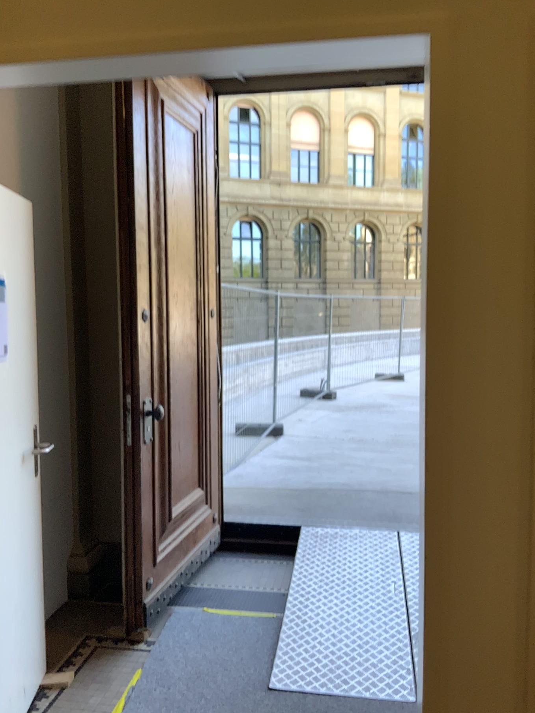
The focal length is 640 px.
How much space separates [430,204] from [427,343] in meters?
0.23

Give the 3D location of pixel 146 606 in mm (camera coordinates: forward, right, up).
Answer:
(3069, -581, -1203)

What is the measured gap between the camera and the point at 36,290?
310 cm

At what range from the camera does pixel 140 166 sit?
9.37 ft

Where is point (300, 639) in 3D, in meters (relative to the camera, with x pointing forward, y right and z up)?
(2.91, 0.15, -1.29)

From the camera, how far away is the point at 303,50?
1.07 meters

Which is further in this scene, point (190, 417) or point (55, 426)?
point (190, 417)

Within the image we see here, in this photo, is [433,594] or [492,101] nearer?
[492,101]

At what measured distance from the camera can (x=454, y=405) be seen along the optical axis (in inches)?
41.6

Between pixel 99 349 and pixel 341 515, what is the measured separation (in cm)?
197

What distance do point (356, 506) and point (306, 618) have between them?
4.82ft

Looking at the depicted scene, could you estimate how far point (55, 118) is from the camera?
3.34 m

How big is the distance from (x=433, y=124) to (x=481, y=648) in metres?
0.87

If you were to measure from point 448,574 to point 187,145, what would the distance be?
2.88m

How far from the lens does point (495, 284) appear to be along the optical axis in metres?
1.03

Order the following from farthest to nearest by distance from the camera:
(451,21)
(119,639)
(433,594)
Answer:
(119,639)
(433,594)
(451,21)

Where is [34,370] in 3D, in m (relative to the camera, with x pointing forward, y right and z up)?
(3.01, -1.10, -0.06)

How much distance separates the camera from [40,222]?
3.13 m

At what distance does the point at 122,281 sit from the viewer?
2887mm

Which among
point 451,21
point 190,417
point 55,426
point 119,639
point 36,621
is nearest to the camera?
point 451,21

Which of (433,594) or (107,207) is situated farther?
(107,207)

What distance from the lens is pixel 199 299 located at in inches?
139

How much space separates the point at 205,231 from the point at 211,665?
2.18 meters
